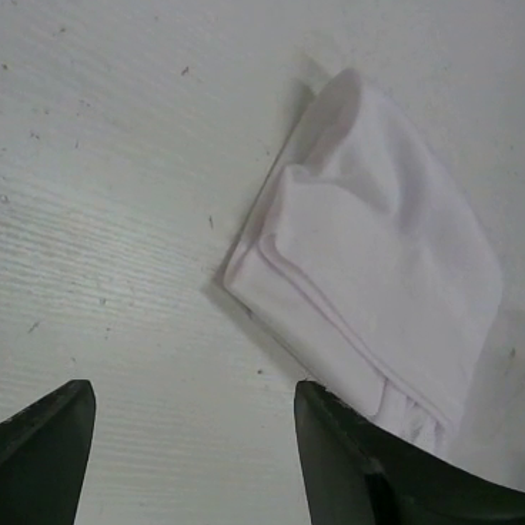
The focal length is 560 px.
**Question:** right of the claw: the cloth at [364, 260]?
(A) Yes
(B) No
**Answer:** A

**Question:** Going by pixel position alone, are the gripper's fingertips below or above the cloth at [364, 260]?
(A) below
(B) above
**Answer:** A

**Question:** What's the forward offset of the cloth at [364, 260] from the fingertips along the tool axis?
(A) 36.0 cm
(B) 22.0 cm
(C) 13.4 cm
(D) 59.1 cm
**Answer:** C

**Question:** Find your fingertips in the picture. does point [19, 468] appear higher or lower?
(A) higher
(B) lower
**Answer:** B

